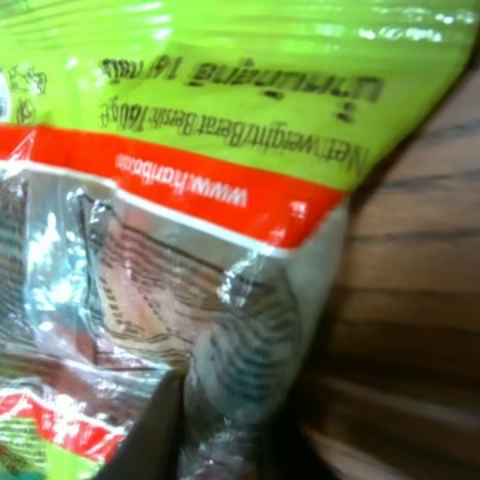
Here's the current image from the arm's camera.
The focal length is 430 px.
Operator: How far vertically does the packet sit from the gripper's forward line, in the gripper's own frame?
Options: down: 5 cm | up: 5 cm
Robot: up: 5 cm
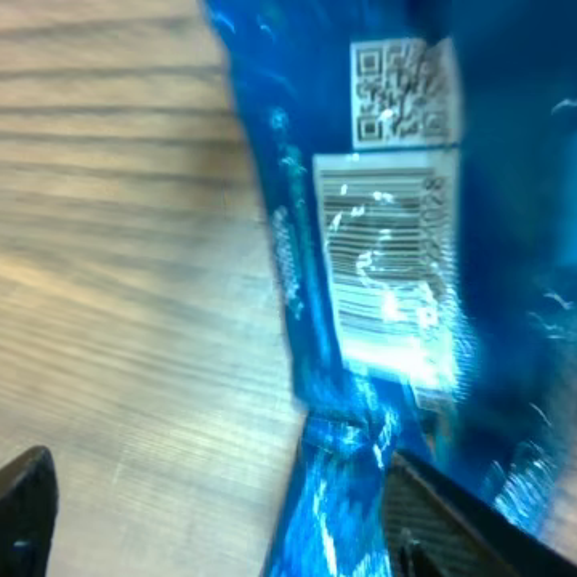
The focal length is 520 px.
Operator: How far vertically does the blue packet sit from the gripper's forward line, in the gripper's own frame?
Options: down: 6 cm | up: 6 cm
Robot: up: 6 cm
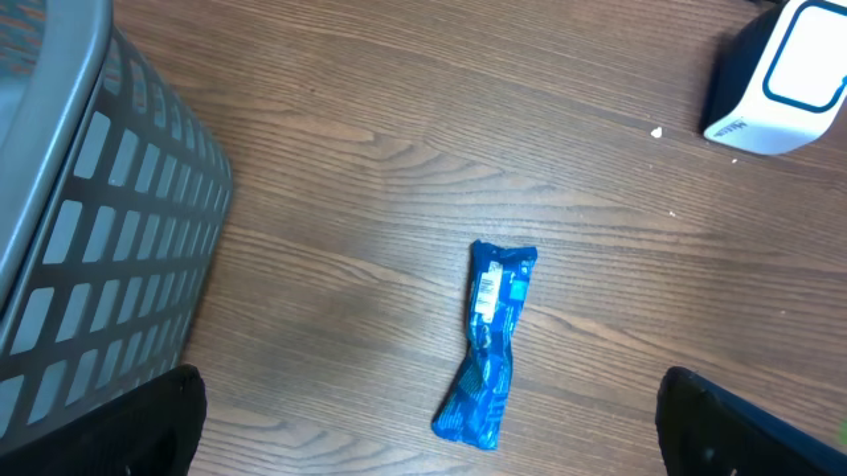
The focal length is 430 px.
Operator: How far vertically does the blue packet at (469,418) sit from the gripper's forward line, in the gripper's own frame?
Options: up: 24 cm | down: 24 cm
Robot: down: 24 cm
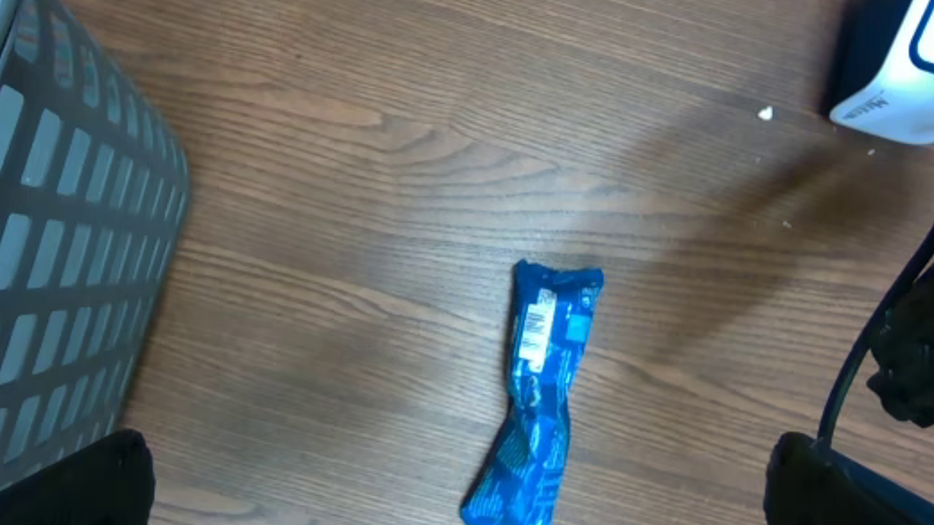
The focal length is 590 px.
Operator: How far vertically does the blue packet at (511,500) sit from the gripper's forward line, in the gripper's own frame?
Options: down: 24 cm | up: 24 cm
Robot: down: 24 cm
